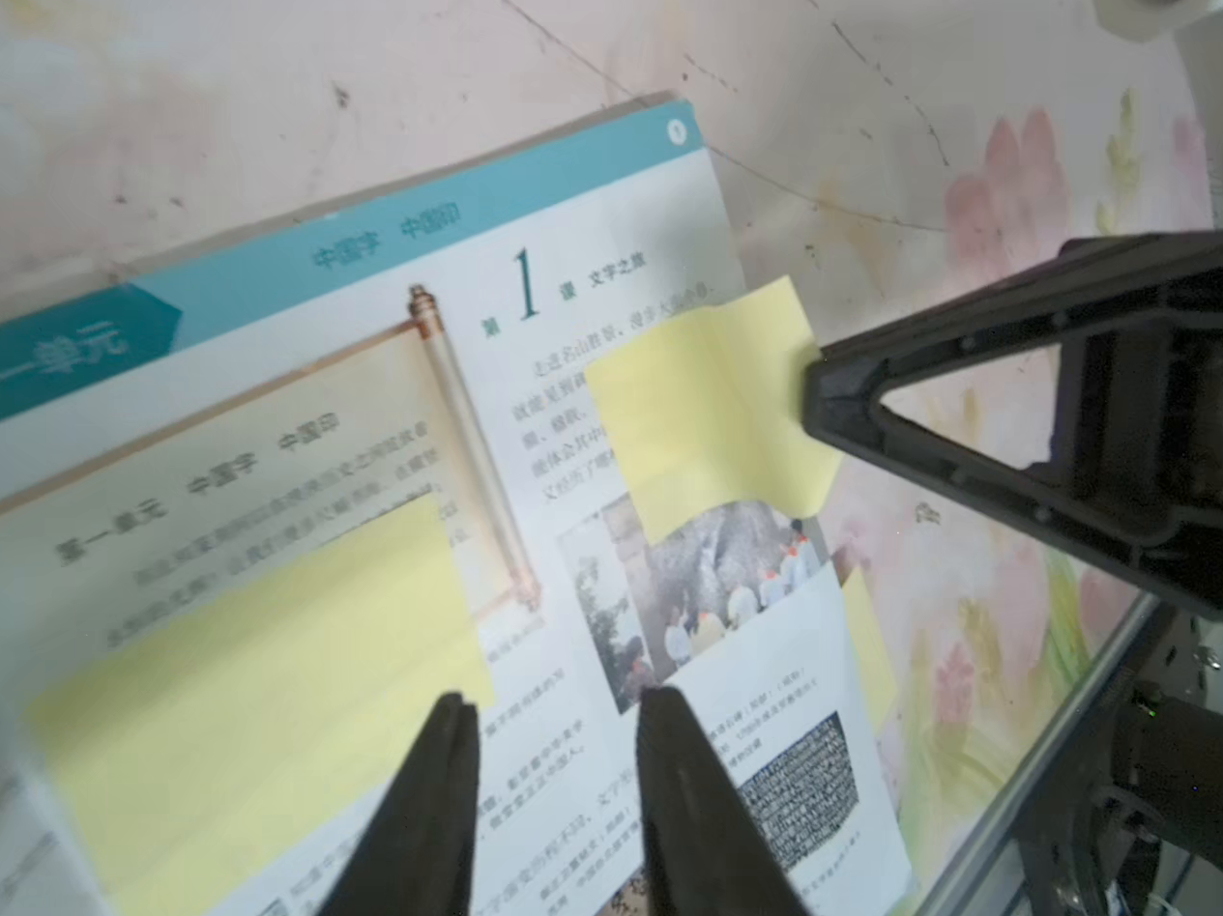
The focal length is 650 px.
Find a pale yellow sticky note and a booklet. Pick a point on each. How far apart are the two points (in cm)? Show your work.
Pale yellow sticky note: at (246, 722), depth ≈ 12.5 cm
Booklet: at (252, 500), depth ≈ 12.4 cm
Offset in the image plane ≈ 4.0 cm
Depth offset = 12.5 − 12.4 = 0.1 cm
Distance = √(offset in the image plane² + depth offset²) = √(4.0² + 0.1²) = 4.0 cm
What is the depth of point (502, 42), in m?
0.149
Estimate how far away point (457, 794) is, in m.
0.080
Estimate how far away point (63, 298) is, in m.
0.110
